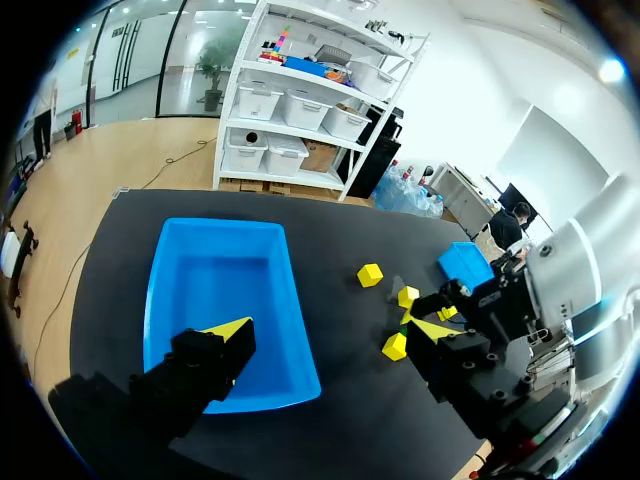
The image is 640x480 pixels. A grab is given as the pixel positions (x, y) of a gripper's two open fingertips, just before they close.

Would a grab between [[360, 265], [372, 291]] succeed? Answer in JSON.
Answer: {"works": true}

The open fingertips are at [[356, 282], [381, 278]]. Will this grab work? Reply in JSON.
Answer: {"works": true}

